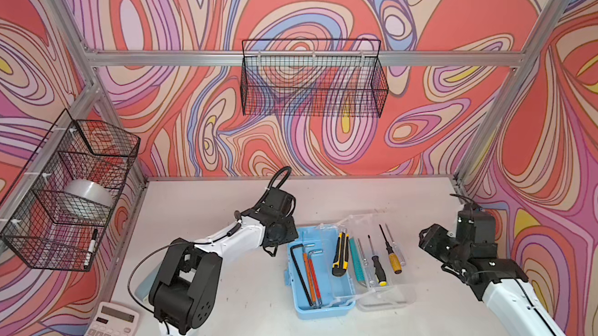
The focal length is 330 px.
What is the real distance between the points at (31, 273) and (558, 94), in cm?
131.2
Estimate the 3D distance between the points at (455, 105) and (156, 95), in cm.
93.8
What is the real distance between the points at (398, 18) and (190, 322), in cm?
88.7
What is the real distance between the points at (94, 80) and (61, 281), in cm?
55.9
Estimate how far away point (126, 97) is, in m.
1.017
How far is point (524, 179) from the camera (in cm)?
94.5
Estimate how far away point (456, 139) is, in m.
1.162
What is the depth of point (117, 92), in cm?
100.4
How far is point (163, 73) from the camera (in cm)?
97.1
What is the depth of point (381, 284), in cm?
83.2
